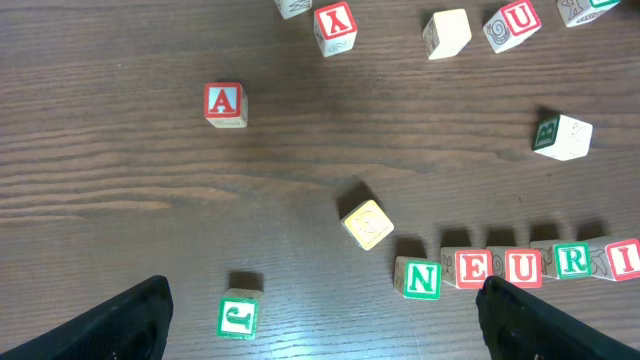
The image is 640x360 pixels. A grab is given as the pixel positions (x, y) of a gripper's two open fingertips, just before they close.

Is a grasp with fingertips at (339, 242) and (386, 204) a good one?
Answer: Yes

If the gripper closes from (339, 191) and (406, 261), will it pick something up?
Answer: No

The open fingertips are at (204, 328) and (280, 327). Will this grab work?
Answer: Yes

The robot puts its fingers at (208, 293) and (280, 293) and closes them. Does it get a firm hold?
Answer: Yes

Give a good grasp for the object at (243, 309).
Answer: [[212, 308], [274, 311]]

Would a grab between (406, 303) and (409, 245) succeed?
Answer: Yes

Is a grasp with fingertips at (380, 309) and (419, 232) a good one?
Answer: Yes

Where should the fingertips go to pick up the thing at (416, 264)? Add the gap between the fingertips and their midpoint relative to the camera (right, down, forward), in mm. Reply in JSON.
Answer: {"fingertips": [[411, 316], [416, 233]], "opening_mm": 70, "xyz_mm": [79, 82, 280]}

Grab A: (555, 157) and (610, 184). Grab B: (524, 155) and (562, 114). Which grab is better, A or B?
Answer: B

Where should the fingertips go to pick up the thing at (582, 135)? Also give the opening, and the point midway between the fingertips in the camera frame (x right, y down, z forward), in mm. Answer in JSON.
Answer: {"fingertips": [[547, 99], [554, 183]], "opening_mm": 80, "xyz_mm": [212, -37, 299]}

